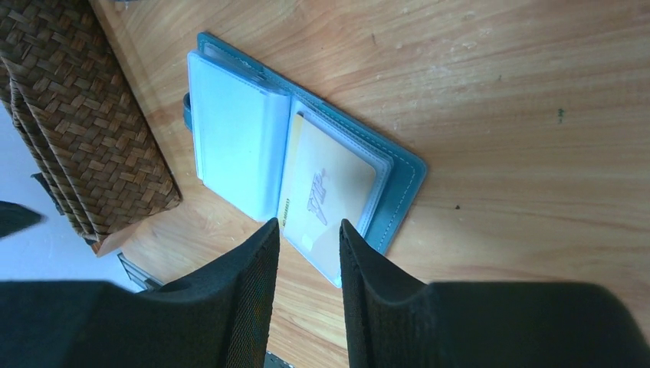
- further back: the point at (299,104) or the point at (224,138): point at (224,138)
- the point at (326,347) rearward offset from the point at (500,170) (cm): 14.6
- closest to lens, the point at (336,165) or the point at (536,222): point at (536,222)
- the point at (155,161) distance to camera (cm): 32.4
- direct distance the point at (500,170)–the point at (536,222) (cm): 2.2
